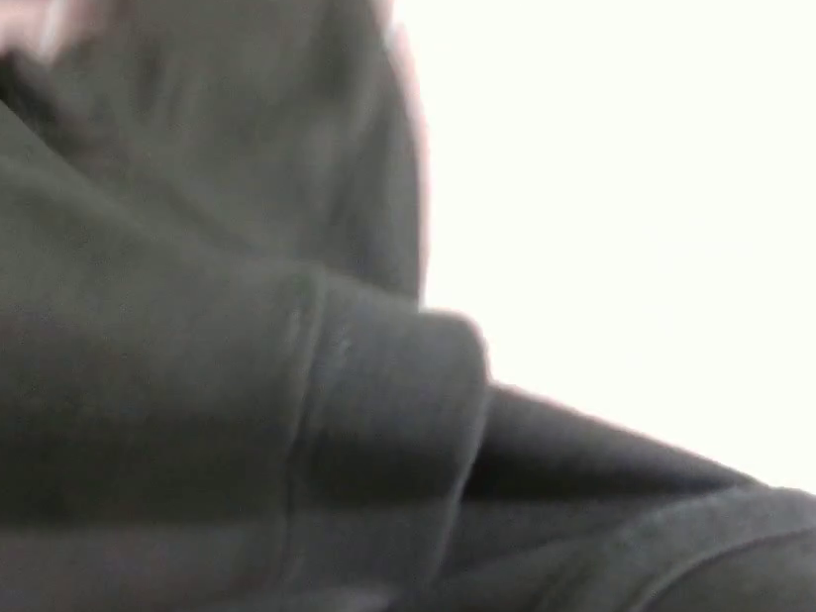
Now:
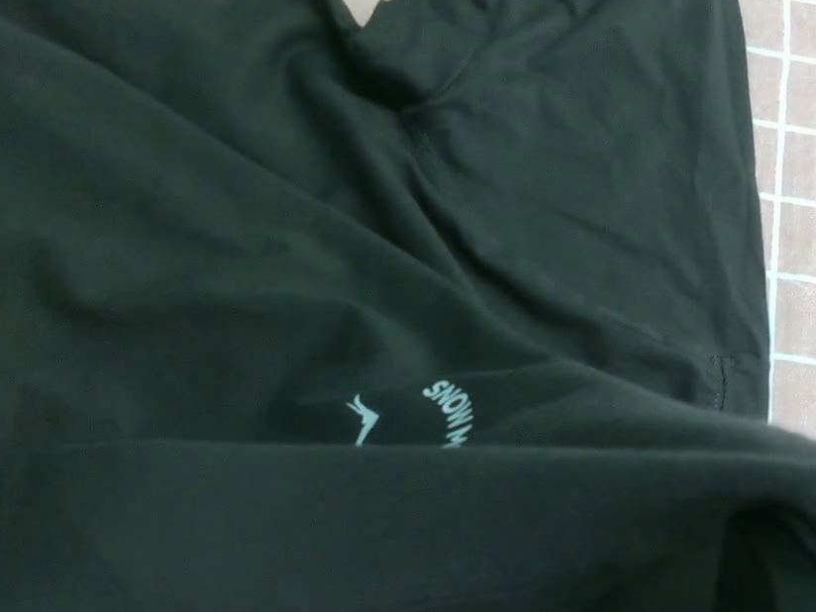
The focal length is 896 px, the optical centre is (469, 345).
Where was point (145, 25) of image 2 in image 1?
out of view
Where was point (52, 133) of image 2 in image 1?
out of view
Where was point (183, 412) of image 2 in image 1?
out of view
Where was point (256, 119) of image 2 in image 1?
out of view
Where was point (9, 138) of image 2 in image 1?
out of view
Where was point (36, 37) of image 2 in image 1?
out of view
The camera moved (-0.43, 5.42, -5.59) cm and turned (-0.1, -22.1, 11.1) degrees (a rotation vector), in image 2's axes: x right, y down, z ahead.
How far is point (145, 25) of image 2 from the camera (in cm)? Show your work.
Same point in image 1: out of view, so can't triangulate
Depth by eye ≈ 45.1 cm
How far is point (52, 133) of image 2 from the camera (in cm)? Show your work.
Same point in image 1: out of view, so can't triangulate
Depth by eye ≈ 42.9 cm
